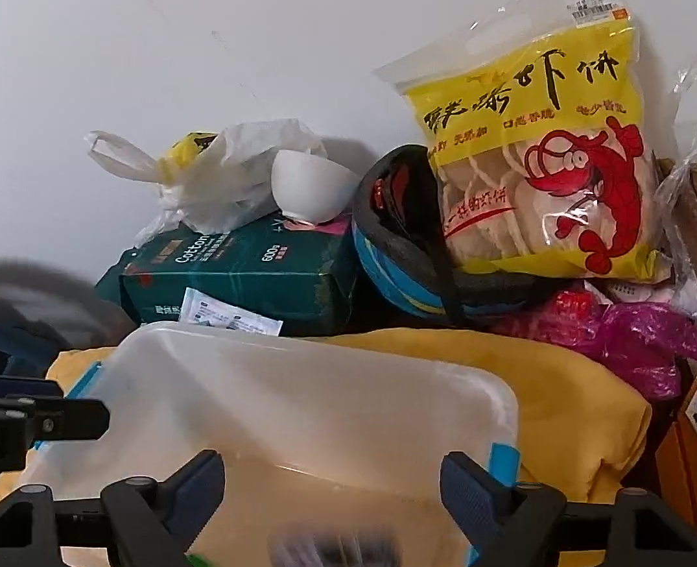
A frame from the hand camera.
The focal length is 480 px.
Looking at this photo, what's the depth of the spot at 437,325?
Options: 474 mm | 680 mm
474 mm
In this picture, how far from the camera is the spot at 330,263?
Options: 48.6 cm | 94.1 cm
48.6 cm
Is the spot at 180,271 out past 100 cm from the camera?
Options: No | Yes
No
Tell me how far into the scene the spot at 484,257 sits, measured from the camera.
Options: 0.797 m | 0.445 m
0.445 m
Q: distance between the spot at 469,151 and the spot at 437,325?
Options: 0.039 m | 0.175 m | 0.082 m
0.175 m
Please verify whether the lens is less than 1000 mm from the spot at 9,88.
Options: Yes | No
Yes
